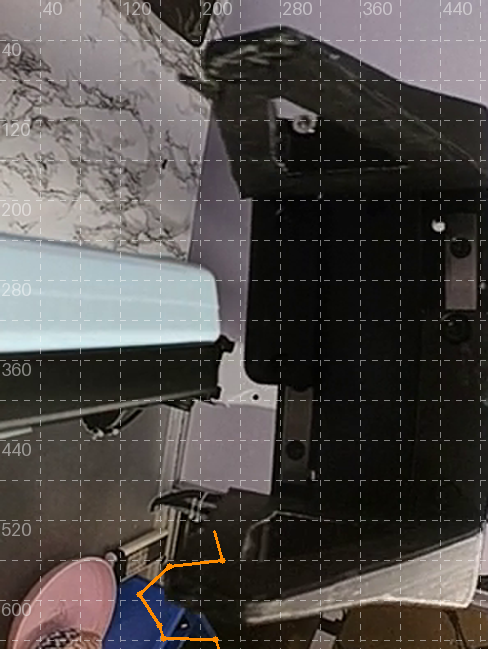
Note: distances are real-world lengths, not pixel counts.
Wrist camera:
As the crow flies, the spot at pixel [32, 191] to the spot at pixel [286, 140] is 38.9 centimeters.
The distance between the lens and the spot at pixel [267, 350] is 15.2 centimeters.
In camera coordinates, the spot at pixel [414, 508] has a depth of 13.0 centimeters.
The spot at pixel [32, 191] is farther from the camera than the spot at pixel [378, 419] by 32.0 centimeters.
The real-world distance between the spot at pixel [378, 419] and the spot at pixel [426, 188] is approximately 6.1 centimeters.
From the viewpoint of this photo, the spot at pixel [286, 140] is 13.5 centimeters away.
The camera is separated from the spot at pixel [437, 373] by 13.1 centimeters.
